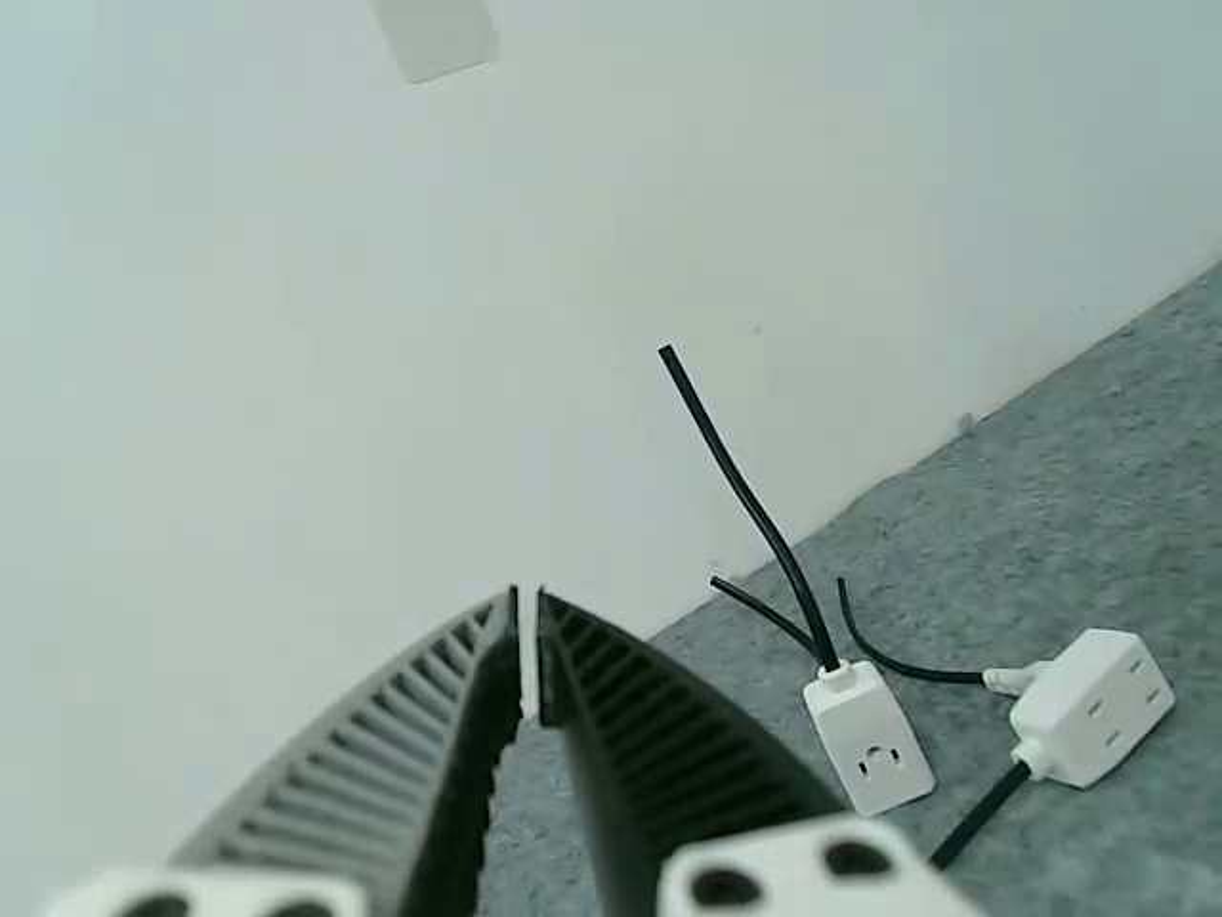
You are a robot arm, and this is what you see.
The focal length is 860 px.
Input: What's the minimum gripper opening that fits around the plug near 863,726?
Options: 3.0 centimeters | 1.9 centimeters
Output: 3.0 centimeters
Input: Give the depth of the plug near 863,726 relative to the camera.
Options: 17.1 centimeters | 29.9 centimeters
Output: 29.9 centimeters
